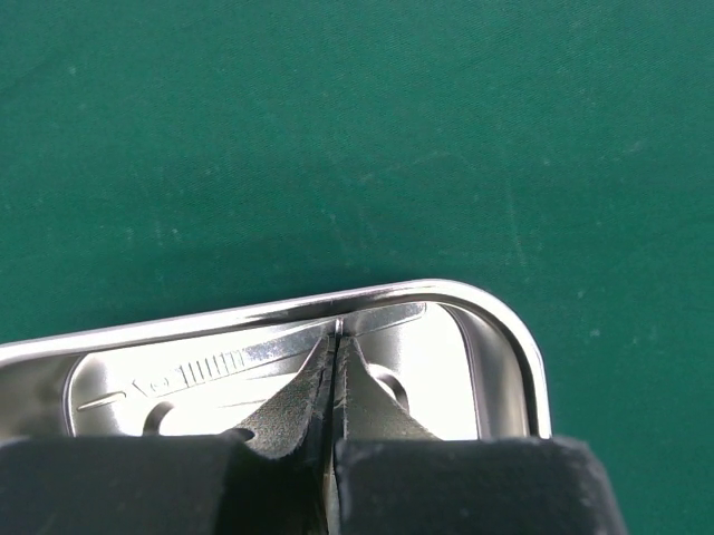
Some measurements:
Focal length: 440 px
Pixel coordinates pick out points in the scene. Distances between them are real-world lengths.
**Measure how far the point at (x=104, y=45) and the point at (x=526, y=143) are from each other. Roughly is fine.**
14 cm

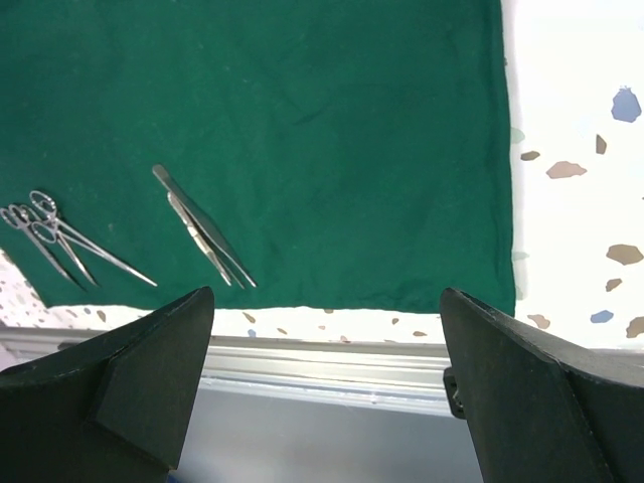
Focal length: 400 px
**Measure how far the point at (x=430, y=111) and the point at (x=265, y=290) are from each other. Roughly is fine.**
23 cm

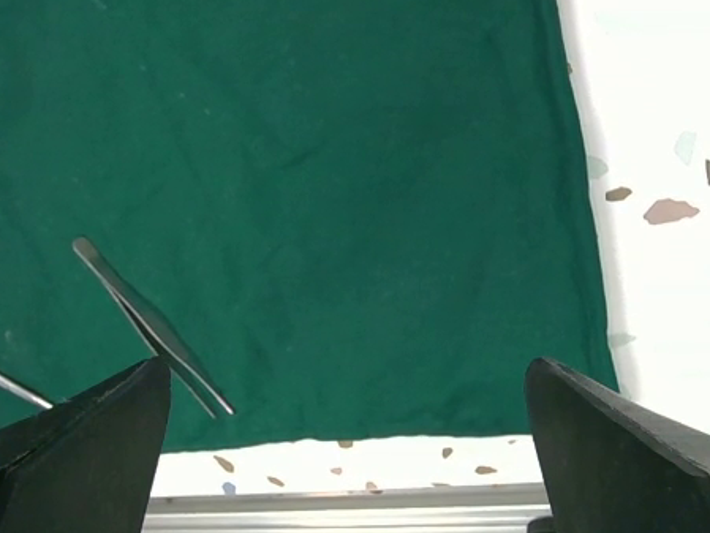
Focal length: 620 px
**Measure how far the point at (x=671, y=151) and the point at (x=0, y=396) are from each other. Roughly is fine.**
47 cm

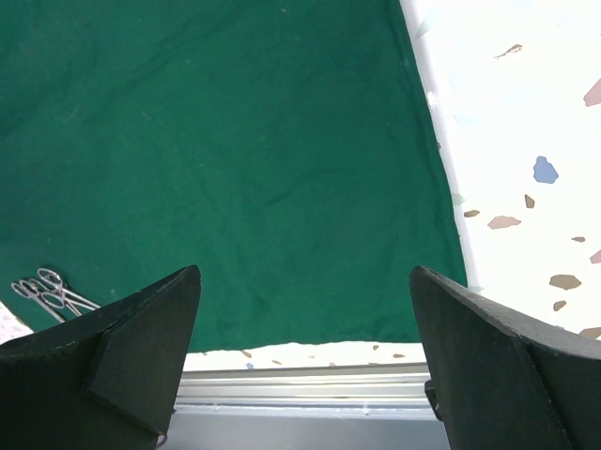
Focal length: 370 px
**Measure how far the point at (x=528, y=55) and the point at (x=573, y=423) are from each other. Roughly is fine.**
20 cm

